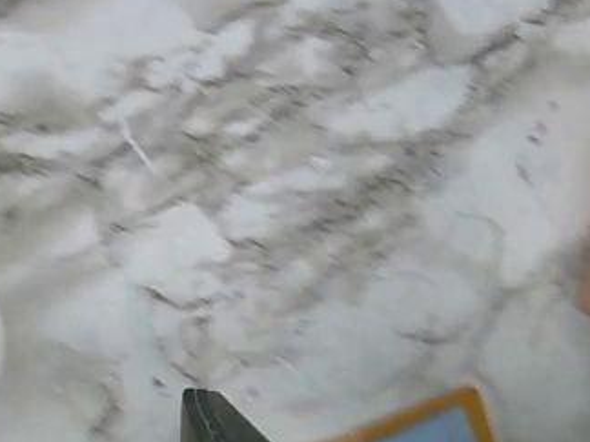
What is the distance between the point at (348, 122) and the point at (552, 386), measured point to point? Answer in a sentence. Answer: The 3D distance between the point at (348, 122) and the point at (552, 386) comes to 150 mm.
What distance separates the point at (550, 93) from the camera? Answer in a sentence. Answer: As far as I can tell, the point at (550, 93) is 399 mm from the camera.
Tell me the distance from the viewpoint to the point at (552, 386). Answer in a sentence. Answer: The point at (552, 386) appears at a camera distance of 378 mm.
